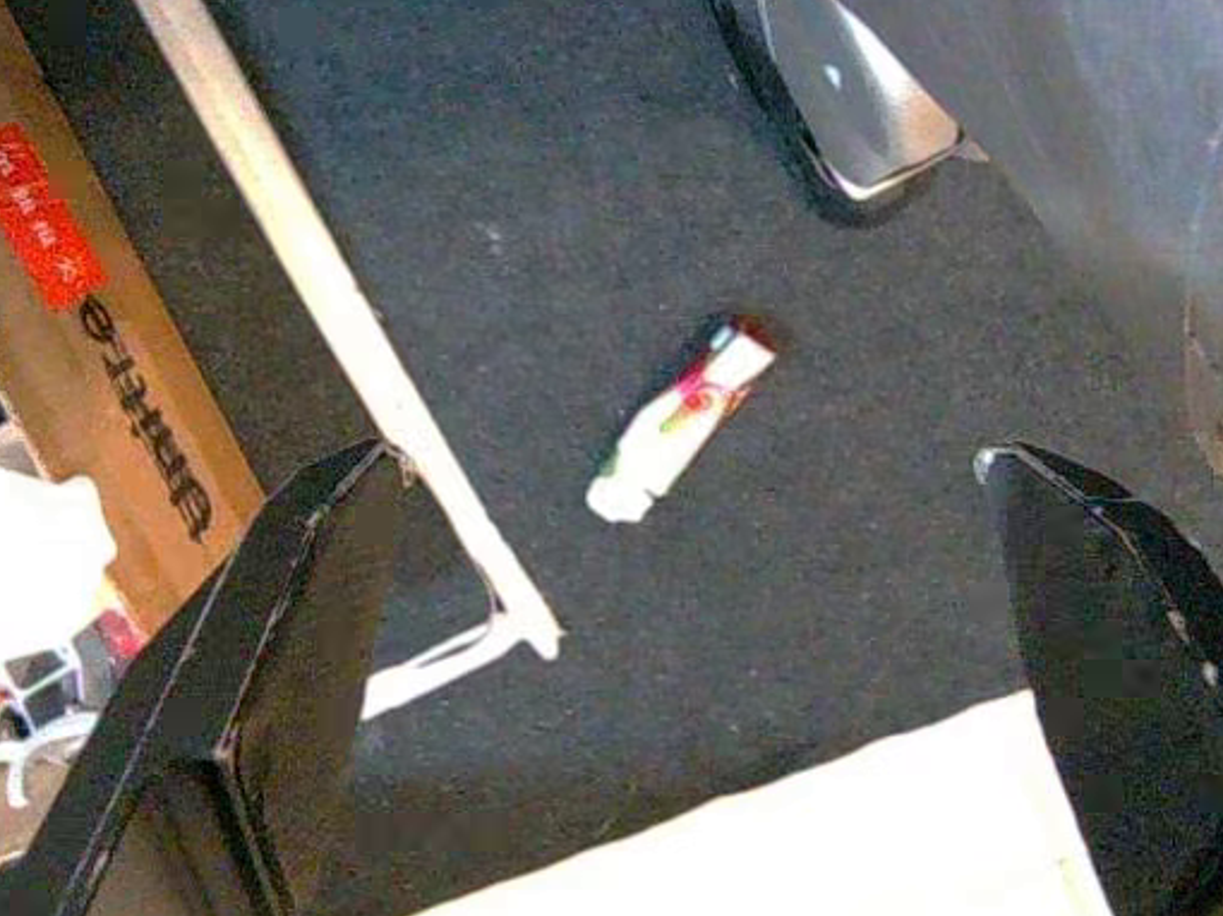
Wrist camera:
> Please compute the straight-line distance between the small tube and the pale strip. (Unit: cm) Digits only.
26.2
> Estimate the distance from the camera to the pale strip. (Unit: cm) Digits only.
60.6
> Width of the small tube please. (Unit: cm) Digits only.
4.4
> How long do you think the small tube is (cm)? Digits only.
16.1
